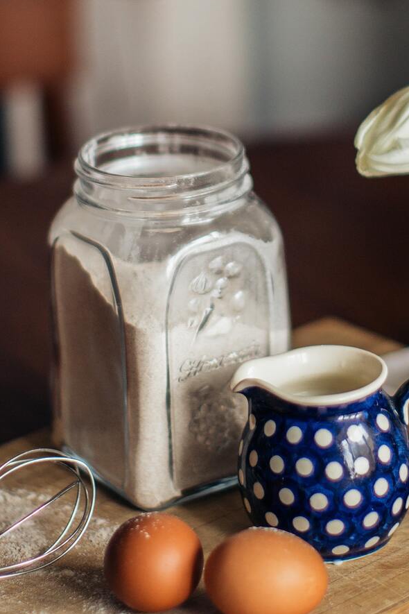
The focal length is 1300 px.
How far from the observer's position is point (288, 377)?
68 centimetres

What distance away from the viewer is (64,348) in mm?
744

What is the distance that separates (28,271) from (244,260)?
0.41 m

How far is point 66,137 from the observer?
68.1 inches

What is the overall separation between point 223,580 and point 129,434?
14 centimetres

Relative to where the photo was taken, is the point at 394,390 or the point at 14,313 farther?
the point at 14,313

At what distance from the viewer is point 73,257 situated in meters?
0.72

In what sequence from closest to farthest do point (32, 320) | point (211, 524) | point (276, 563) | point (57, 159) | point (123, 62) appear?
point (276, 563) → point (211, 524) → point (32, 320) → point (57, 159) → point (123, 62)

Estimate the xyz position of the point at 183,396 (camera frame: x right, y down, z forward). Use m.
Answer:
(-0.01, 0.05, 0.69)

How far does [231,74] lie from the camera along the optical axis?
248cm

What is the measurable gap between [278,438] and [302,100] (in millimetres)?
2123

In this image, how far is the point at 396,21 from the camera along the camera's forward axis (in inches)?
102

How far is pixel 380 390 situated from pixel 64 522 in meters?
0.19

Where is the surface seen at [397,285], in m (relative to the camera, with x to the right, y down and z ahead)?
(0.15, -0.02, 1.02)

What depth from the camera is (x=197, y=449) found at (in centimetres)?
71

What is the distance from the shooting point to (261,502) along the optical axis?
64cm

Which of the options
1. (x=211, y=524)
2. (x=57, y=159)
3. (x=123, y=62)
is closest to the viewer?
(x=211, y=524)

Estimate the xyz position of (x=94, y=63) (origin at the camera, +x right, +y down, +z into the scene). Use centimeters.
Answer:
(-21, -46, 242)

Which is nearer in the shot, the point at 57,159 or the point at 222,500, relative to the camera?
the point at 222,500

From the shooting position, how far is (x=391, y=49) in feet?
8.56

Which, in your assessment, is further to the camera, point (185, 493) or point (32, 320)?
point (32, 320)

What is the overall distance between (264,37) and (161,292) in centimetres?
204
